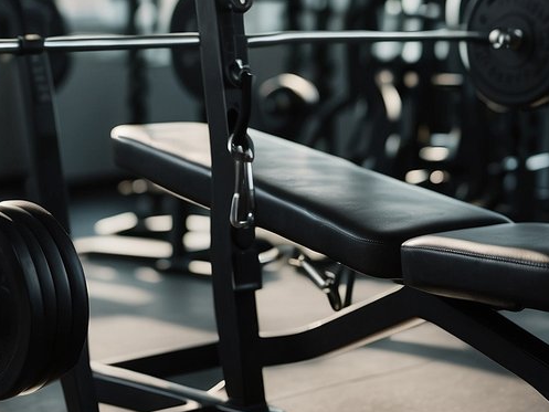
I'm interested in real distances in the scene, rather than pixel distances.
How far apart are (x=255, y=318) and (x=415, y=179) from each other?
281 cm

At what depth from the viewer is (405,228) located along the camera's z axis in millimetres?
2329

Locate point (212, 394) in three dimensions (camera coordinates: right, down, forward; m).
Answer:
(-0.14, 0.42, 2.82)

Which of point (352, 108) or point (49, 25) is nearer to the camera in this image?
point (49, 25)

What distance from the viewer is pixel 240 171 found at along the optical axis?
8.00ft

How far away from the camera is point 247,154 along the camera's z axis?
2.44 metres

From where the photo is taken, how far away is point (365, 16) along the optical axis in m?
6.00

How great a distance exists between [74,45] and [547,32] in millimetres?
1457

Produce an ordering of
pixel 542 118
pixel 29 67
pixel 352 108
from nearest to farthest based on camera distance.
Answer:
pixel 29 67 → pixel 542 118 → pixel 352 108

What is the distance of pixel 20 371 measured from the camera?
7.17ft

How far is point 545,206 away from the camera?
20.8 ft

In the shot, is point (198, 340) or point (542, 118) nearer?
point (198, 340)

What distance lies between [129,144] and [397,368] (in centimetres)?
100

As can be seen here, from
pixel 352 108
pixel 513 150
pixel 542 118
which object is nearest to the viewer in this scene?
pixel 513 150

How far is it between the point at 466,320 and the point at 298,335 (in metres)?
0.53

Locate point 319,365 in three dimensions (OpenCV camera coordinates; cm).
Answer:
(12, 43, 346)

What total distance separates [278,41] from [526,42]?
96 centimetres

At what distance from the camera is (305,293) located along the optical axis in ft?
14.9

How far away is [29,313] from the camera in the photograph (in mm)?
2155

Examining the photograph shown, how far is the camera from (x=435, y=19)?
583 cm

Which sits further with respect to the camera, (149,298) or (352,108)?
(352,108)

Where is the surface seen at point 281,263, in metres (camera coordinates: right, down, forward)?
(0.03, 0.23, 5.16)

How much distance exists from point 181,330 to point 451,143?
9.59 feet
